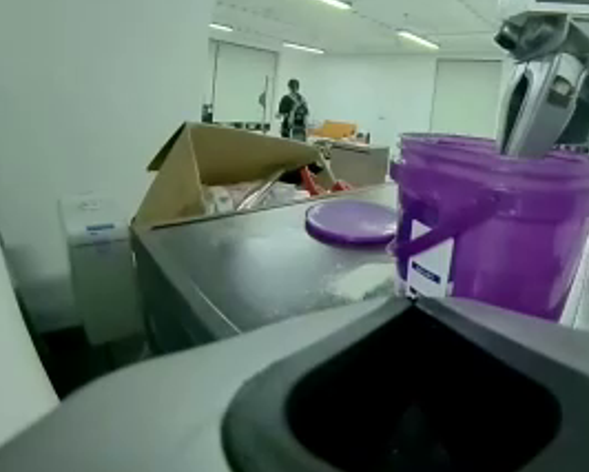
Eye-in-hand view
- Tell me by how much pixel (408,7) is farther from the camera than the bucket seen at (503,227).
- Approximately 10.5 feet
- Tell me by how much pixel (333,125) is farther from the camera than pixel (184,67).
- Approximately 10.7 feet
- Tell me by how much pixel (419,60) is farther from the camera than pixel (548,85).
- Approximately 12.9 feet
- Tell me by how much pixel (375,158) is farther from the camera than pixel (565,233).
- Approximately 10.6 feet
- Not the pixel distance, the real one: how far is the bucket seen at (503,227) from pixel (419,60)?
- Approximately 16.2 feet
